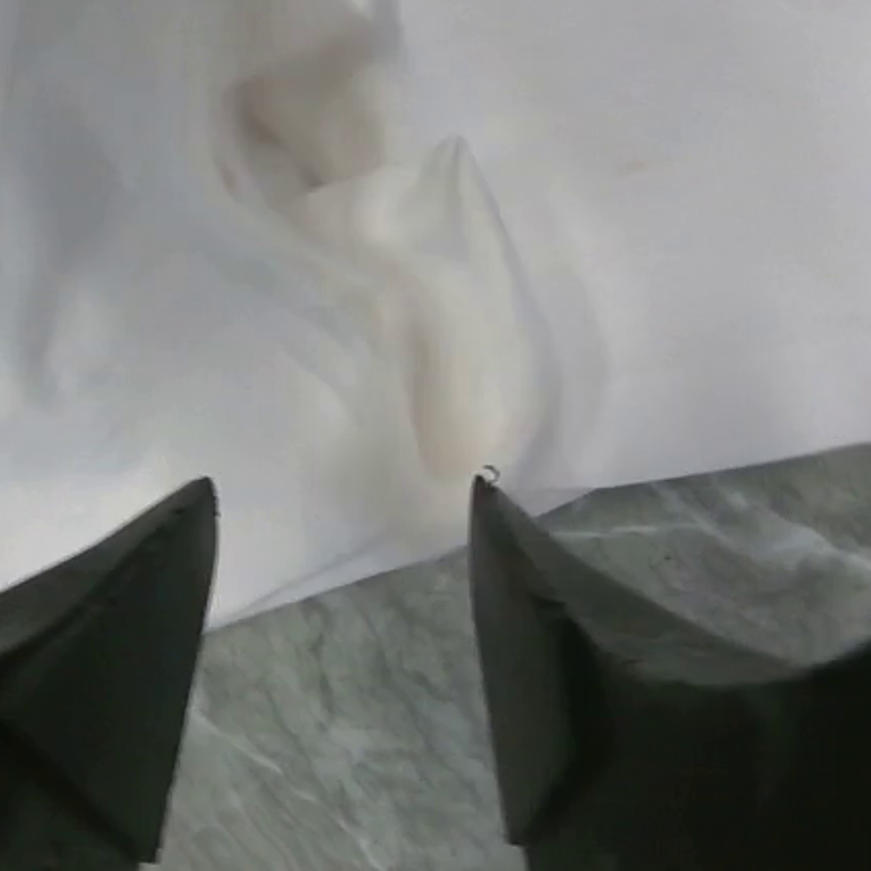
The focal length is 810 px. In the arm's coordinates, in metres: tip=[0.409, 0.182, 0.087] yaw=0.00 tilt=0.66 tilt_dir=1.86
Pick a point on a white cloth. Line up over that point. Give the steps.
White cloth: at (326, 212)
Going straight down, the gripper lands at: (408, 407)
Gap right in the image ≈ -0.022 m
Gap up in the image ≈ 0.051 m
Image right, in the arm's axes = (cos(yaw), sin(yaw)) = (cos(0.00), sin(0.00)) = (1.000, 0.000)
Image up, in the arm's axes = (-sin(yaw), cos(yaw)) = (0.000, 1.000)
Move = gap right × image right + gap up × image up = -0.022 × (1.000, 0.000) + 0.051 × (0.000, 1.000) = (-0.022, 0.051) m
Goal = tip + move = (0.409, 0.182) + (-0.022, 0.051) = (0.387, 0.233) m
Length of the move = √((-0.022)² + 0.051²) = 0.056 m
Lined up already (within 0.02 m)? 0.056 ≥ 0.02, so no
